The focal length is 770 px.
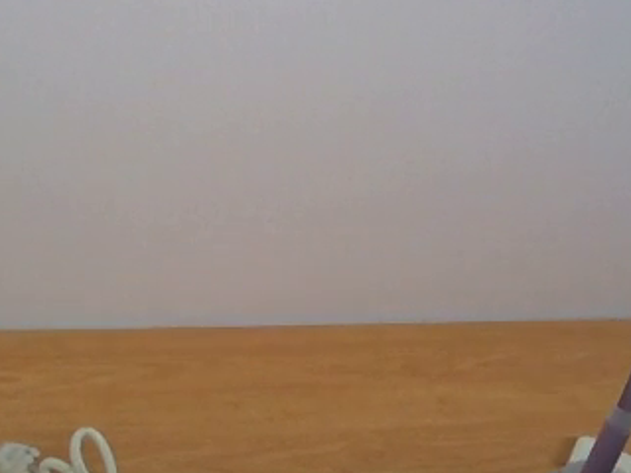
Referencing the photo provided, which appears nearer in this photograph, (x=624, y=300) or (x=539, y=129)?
(x=539, y=129)

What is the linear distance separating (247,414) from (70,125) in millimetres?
279

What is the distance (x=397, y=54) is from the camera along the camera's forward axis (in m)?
0.655

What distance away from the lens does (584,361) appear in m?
0.831

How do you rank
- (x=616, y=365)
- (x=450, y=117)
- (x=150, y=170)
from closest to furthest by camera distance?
(x=150, y=170) < (x=450, y=117) < (x=616, y=365)

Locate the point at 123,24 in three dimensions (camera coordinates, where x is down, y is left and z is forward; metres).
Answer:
(-0.156, 0.142, 0.566)

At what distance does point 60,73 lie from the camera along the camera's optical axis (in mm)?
570

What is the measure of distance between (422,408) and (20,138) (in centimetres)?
41.8

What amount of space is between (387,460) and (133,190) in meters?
0.309

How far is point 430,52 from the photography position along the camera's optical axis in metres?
0.664

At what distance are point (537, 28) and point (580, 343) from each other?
35.5cm

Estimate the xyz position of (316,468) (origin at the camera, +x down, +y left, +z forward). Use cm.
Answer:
(18.5, 0.0, 60.8)

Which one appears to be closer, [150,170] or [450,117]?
[150,170]

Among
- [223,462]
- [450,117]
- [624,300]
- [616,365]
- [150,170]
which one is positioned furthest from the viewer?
[624,300]

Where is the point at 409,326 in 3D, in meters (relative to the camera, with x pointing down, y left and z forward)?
(0.095, -0.096, 0.818)

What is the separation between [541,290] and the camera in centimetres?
86.8

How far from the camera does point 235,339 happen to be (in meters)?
0.731

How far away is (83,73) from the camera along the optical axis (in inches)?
22.67

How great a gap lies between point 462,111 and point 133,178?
0.971 ft

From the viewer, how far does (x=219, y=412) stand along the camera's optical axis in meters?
0.638

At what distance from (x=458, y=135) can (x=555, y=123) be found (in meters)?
0.098

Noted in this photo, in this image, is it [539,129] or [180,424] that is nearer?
[180,424]

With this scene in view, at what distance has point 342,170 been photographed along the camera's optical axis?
27.55 inches
